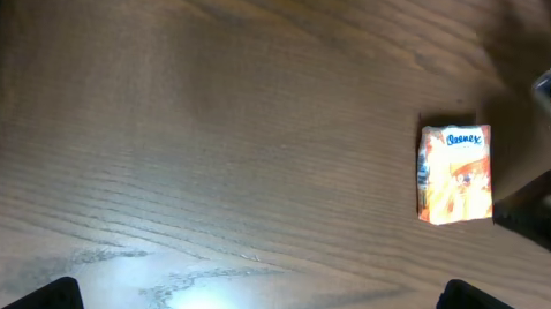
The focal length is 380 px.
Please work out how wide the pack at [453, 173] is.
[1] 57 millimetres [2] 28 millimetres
[1]
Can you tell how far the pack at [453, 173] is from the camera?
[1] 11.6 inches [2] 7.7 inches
[1]
